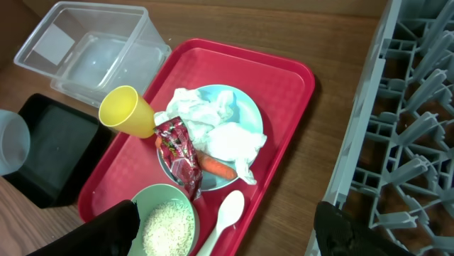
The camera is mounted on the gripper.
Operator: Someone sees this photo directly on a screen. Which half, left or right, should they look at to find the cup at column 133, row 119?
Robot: Left.
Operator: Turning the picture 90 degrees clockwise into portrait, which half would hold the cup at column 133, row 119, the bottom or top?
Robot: Top.
